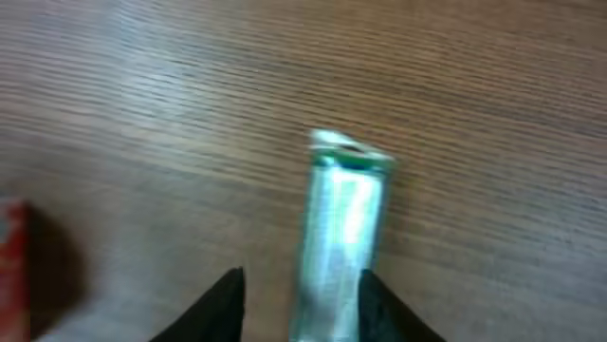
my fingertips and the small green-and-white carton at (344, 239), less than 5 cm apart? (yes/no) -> Yes
